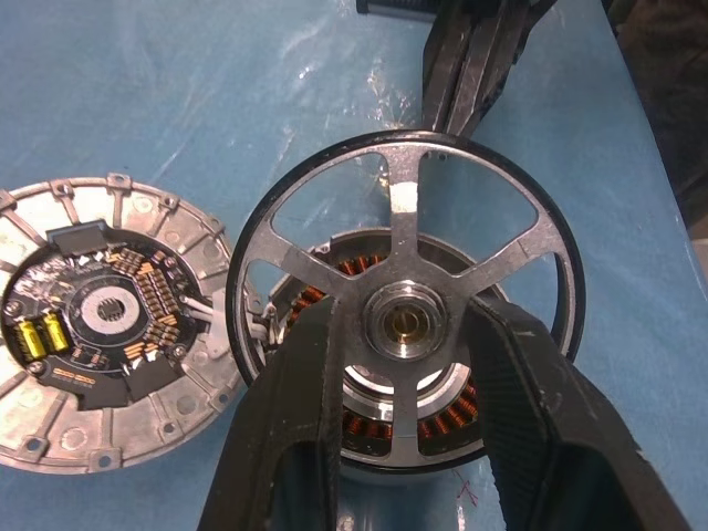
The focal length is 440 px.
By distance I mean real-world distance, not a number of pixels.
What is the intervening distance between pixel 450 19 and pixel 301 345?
0.129 meters

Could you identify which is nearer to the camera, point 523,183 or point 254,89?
point 523,183

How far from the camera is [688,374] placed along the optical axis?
186 mm

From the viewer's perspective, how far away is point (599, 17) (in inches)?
14.45

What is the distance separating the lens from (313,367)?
7.0cm

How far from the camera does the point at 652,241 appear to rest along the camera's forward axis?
0.226m

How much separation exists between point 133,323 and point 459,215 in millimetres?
162

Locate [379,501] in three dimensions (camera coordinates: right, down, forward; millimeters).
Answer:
(9, 83, 153)

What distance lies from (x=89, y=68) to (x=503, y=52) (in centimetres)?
27.4

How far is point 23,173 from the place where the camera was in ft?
0.755

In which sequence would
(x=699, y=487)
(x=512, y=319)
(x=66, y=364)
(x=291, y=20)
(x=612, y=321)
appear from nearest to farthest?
(x=512, y=319) → (x=66, y=364) → (x=699, y=487) → (x=612, y=321) → (x=291, y=20)

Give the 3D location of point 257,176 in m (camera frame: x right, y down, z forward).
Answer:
(-0.053, -0.050, 0.238)

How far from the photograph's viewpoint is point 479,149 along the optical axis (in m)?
0.091

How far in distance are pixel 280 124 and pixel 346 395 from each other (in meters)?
0.182

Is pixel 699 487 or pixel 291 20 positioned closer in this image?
pixel 699 487

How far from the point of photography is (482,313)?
0.085 meters

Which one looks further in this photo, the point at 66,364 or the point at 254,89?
the point at 254,89

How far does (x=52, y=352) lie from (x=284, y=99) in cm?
20.7

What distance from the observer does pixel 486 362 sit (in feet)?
0.270

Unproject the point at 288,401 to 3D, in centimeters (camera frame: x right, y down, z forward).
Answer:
(-1.0, 2.0, 6.5)

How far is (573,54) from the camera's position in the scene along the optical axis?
1.071ft

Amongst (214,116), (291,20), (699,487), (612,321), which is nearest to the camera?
(699,487)

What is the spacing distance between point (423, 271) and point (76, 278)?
109 millimetres
